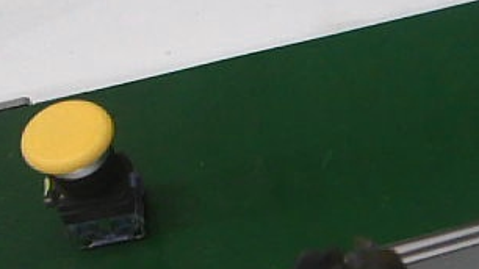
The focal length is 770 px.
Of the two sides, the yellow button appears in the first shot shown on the left.
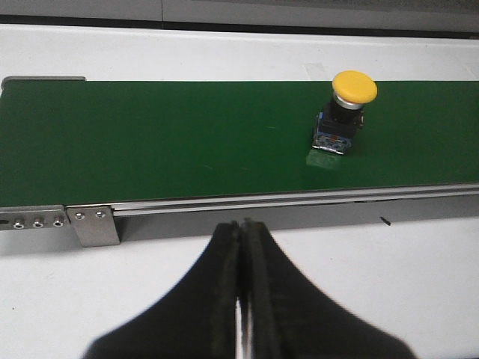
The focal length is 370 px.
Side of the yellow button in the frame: right.
